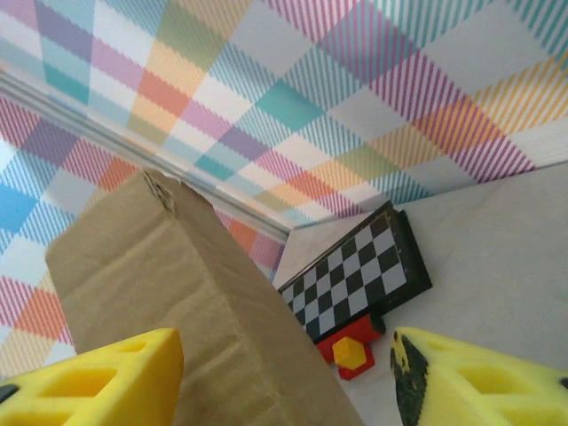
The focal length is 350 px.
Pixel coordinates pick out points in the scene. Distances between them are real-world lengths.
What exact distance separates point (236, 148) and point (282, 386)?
2.167 feet

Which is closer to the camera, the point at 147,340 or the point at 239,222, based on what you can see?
the point at 147,340

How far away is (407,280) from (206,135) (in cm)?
47.5

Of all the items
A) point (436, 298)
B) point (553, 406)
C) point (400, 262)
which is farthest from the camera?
point (400, 262)

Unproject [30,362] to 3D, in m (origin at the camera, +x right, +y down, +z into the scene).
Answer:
(-0.523, 0.311, 0.724)

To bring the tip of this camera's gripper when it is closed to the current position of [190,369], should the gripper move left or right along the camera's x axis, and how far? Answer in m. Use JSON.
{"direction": "left", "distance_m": 0.028}

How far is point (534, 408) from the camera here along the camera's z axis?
2.25 inches

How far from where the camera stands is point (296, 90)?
513mm

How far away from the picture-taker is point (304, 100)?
0.527 meters

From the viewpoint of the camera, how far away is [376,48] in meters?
0.404

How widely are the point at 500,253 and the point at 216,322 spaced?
0.489 metres

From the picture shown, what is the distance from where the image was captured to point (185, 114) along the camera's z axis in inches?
26.54

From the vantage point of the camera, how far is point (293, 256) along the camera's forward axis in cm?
94.7

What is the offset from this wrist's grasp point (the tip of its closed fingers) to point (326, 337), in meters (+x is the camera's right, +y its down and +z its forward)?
(0.082, 0.187, 0.533)

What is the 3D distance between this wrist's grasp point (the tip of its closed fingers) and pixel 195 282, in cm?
3.1

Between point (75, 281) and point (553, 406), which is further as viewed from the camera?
point (75, 281)

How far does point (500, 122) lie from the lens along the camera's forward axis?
0.437 metres

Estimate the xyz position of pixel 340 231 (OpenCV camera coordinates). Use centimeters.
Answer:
(14.1, 3.9, 81.5)

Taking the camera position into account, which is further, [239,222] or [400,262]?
[239,222]

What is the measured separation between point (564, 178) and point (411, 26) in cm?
28.4

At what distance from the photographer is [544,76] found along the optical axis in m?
0.365

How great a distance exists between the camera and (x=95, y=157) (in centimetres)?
85.3

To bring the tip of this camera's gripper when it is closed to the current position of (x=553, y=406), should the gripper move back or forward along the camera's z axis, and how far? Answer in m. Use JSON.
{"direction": "back", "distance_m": 0.036}

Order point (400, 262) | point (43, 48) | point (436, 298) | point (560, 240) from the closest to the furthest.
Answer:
point (560, 240) → point (436, 298) → point (400, 262) → point (43, 48)

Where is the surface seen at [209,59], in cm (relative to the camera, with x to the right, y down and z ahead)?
(-10.5, -23.0, 51.3)

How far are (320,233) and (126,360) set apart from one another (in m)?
0.822

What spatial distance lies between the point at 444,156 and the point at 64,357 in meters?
0.856
